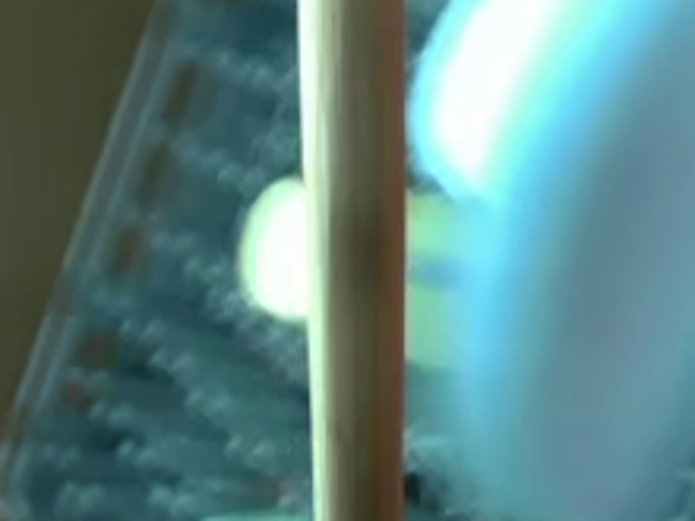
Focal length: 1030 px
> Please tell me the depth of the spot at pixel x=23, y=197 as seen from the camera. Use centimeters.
74.0 cm.
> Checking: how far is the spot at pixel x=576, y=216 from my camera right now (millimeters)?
194 mm.
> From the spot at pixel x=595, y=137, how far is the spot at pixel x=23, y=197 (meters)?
0.617 m.
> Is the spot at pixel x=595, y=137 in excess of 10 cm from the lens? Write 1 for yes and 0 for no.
1
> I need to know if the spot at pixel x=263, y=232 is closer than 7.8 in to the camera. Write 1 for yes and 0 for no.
0
